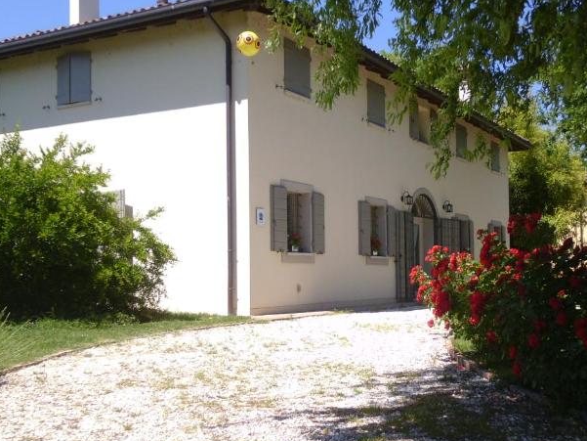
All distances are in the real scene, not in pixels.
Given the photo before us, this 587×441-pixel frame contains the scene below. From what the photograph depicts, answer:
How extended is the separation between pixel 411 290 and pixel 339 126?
4.67 meters

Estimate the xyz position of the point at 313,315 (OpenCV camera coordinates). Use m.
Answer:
(0.32, 1.55, 12.44)

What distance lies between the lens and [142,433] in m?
5.16

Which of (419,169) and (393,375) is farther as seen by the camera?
(419,169)

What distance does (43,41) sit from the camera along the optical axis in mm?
14342

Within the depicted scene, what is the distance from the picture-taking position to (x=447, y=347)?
8247 mm

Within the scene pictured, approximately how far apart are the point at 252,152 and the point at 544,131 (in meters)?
19.2

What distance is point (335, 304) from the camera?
14.6 metres

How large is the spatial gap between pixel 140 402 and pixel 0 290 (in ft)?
18.9

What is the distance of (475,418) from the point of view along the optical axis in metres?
5.09

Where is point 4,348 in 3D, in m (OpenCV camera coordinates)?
(-2.66, 1.19, 7.35)

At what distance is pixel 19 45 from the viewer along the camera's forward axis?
1456 cm

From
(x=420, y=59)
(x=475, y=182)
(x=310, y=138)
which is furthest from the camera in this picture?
(x=475, y=182)

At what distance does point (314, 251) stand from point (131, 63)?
4612 millimetres

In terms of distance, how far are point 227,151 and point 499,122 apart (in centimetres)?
641

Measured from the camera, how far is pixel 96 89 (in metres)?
14.3

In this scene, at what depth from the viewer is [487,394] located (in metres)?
5.84

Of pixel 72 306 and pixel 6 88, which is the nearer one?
pixel 72 306

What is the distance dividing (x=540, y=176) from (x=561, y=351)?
78.0 ft

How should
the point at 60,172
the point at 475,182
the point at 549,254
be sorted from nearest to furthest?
the point at 549,254 < the point at 60,172 < the point at 475,182

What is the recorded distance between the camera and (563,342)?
4949 millimetres

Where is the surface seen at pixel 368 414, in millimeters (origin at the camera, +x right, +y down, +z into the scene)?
(538, 1386, 5399)
